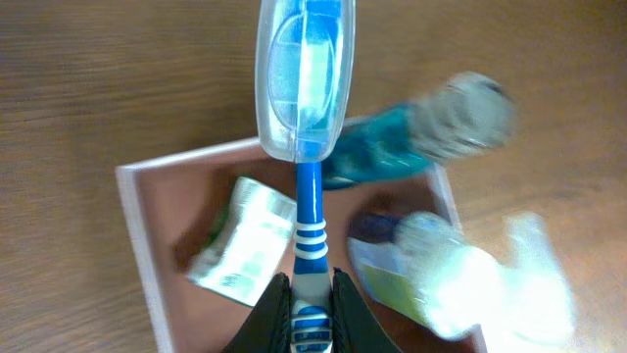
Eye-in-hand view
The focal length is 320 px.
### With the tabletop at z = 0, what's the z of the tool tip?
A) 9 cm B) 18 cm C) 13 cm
B

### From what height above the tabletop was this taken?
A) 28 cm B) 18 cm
A

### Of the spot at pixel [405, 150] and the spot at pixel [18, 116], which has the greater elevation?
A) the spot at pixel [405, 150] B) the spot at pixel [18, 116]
A

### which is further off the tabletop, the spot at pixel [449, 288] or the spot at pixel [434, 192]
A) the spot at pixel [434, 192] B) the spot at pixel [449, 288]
B

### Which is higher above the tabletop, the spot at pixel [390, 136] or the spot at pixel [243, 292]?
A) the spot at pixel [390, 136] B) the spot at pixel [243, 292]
A

